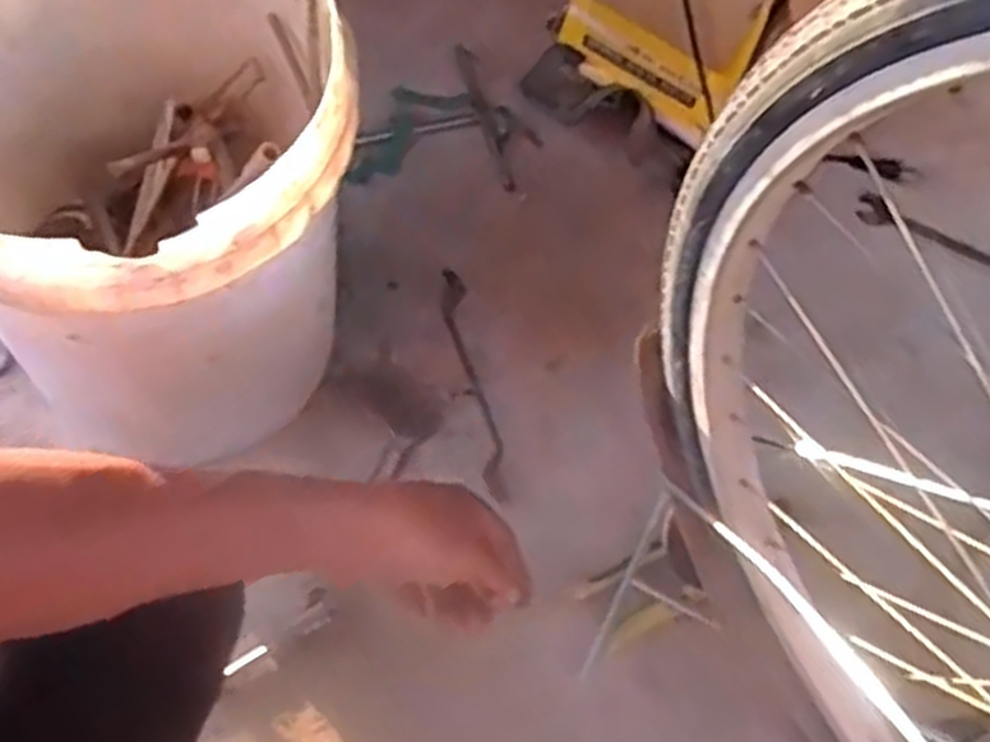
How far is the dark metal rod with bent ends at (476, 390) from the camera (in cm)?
88.2
